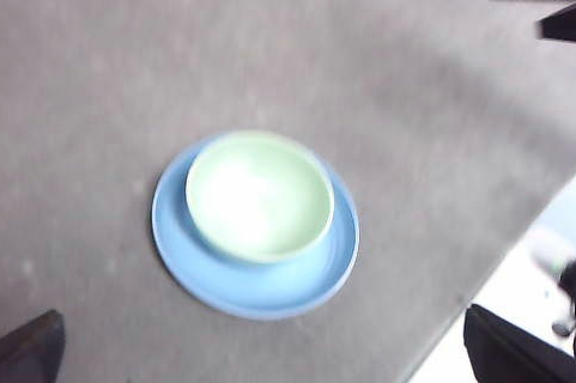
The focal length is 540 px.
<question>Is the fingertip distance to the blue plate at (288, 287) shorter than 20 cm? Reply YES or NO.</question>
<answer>NO</answer>
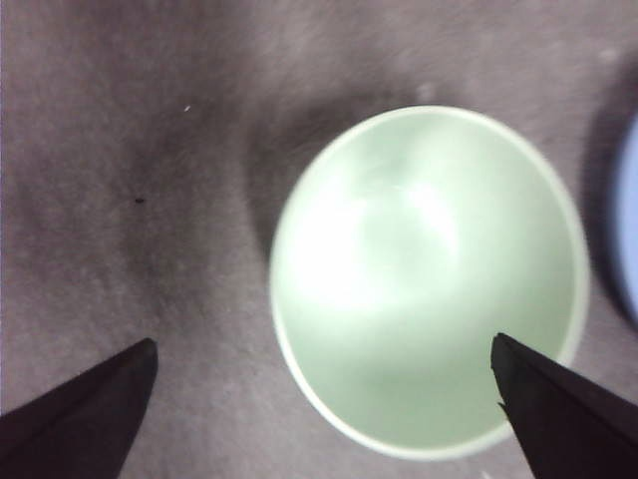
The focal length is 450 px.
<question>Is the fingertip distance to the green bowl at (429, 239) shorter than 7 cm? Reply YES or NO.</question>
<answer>NO</answer>
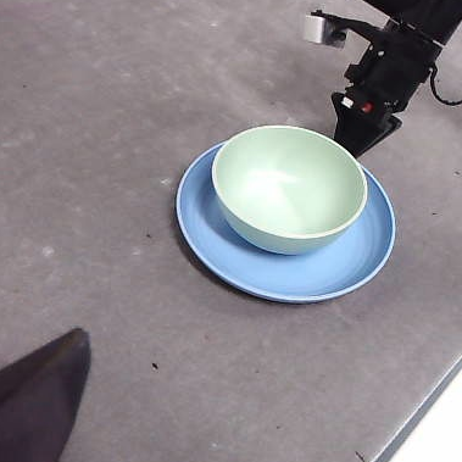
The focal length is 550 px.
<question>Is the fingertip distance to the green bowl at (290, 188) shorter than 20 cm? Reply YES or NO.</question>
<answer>NO</answer>
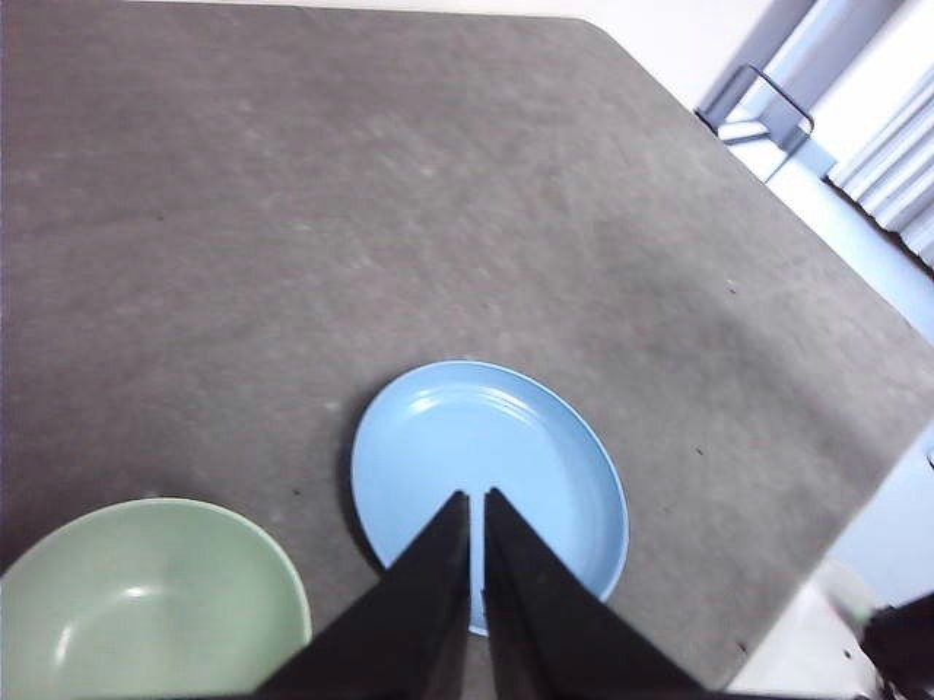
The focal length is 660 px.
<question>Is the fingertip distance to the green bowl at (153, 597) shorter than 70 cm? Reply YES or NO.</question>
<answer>YES</answer>
